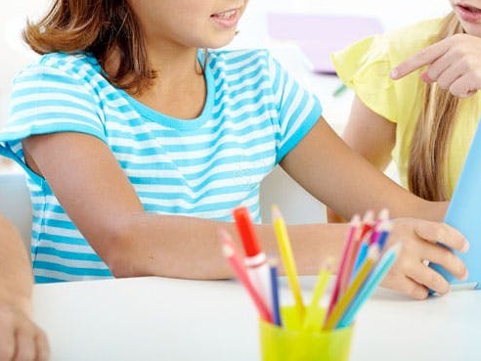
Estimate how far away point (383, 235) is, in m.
1.502
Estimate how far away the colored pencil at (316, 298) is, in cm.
151.9
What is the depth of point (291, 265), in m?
1.529
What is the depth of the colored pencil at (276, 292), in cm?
150.9
